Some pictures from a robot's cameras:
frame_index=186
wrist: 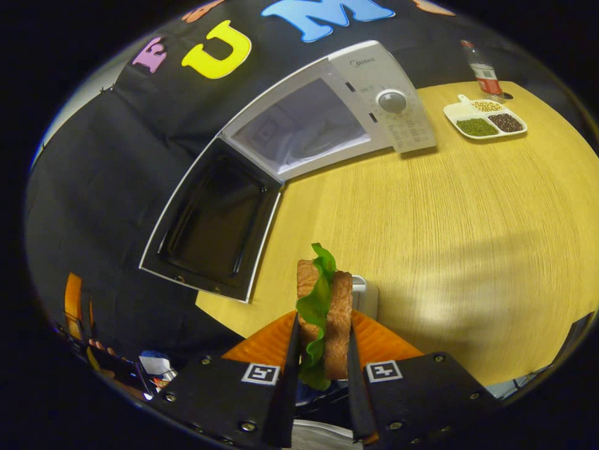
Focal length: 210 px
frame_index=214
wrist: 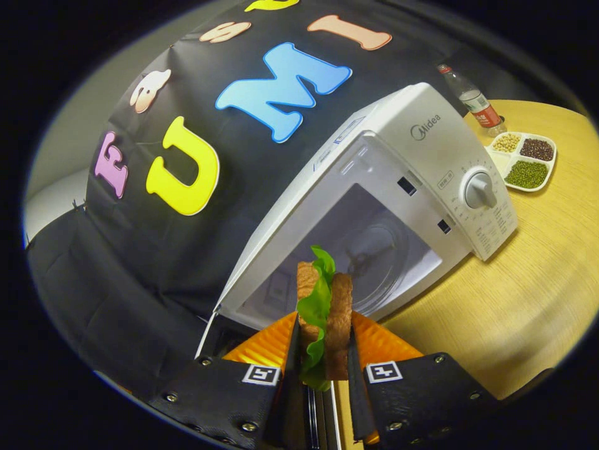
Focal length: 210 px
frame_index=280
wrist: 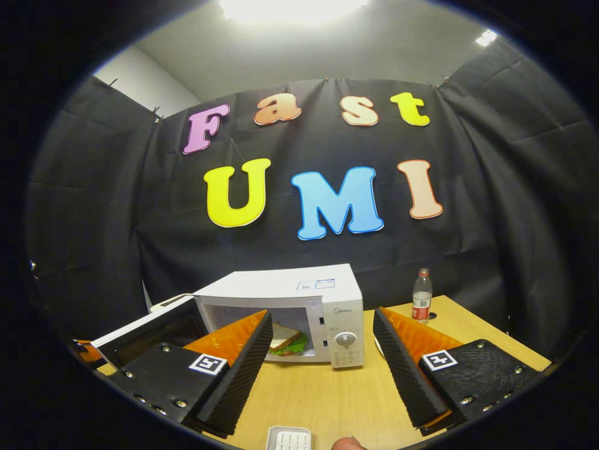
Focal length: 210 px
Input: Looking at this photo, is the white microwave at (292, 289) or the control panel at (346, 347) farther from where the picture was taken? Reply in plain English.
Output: I'd go with the white microwave.
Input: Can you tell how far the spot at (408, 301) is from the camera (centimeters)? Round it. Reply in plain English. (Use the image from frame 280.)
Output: The spot at (408, 301) sits about 69 centimeters away.
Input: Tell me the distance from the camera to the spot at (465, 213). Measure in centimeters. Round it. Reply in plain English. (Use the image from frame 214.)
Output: Around 14 centimeters.
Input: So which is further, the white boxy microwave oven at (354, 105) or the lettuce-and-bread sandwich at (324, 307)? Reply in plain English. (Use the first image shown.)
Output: It would be the white boxy microwave oven.
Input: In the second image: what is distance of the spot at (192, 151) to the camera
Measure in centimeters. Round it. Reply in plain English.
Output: The depth is 53 centimeters.
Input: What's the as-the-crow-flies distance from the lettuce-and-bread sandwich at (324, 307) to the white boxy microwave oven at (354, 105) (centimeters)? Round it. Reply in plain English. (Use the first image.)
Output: I'd say 33 centimeters.
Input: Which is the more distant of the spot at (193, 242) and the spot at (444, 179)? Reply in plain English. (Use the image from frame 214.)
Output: It's the spot at (193, 242).
